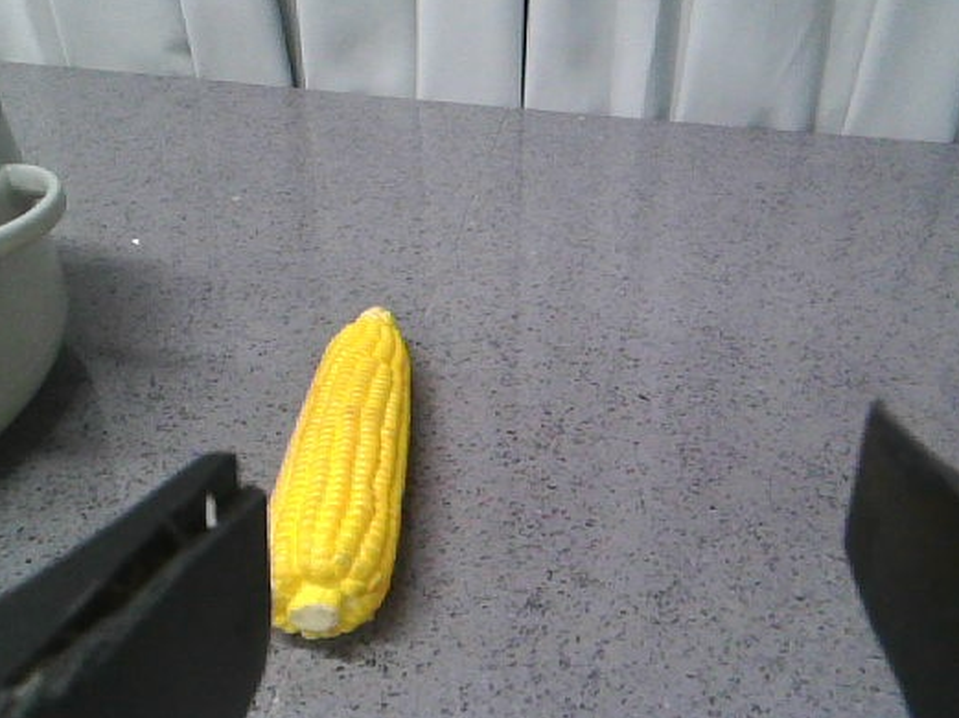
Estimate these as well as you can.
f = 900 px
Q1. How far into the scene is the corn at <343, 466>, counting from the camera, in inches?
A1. Its depth is about 13.5 in.

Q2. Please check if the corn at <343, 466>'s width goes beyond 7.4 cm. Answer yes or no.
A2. No

